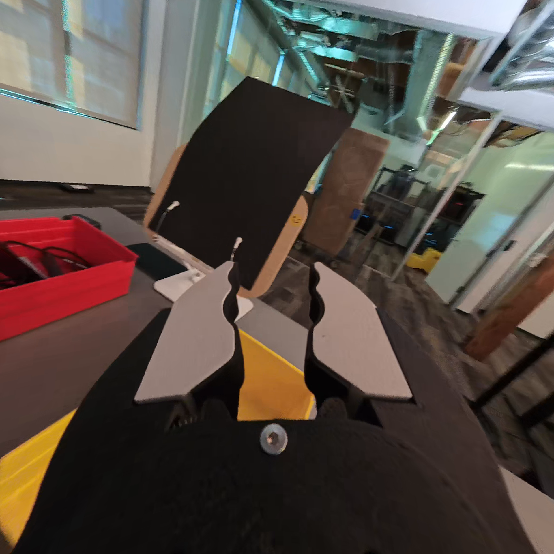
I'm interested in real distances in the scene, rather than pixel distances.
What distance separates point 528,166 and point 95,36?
204.28 inches

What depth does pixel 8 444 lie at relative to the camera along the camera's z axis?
10.66 inches

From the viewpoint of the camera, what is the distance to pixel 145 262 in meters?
0.66

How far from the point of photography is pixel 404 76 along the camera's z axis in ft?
12.97

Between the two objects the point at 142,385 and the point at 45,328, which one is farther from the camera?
the point at 45,328

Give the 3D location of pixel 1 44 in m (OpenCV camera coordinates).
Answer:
(-2.158, -1.826, 1.821)

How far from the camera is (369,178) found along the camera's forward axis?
2743 millimetres

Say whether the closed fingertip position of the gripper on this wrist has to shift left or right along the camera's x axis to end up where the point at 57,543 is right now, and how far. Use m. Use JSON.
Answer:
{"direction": "left", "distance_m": 0.034}

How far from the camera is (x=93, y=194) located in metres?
2.67

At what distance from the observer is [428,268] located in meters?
4.88

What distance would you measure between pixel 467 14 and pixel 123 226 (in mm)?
2881

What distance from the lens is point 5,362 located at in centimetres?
33.8

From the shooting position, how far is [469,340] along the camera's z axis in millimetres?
2444

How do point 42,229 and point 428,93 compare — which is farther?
point 428,93

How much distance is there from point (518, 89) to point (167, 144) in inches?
156.86

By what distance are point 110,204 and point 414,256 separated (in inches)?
206.01

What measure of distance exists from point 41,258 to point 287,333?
0.56 meters

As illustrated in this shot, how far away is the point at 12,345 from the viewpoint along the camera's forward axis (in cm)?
35.9

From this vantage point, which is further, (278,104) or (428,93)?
(428,93)

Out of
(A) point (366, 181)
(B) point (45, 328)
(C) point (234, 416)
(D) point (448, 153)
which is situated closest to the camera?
(C) point (234, 416)

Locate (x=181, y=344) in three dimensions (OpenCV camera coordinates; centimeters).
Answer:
(-3.2, 2.2, 7.7)

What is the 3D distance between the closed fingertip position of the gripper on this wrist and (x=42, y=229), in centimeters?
61.5

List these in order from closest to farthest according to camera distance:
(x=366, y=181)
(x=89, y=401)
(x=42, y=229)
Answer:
(x=89, y=401) < (x=42, y=229) < (x=366, y=181)

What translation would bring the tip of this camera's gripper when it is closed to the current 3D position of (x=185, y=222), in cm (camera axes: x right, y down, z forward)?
(-19.6, -11.2, 35.7)

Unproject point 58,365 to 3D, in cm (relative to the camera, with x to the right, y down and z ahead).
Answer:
(-33.7, 13.7, 35.9)

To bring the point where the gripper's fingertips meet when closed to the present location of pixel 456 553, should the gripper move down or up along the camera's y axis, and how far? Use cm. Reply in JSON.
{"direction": "down", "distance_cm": 5.0}

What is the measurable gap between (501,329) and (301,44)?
476.7 cm
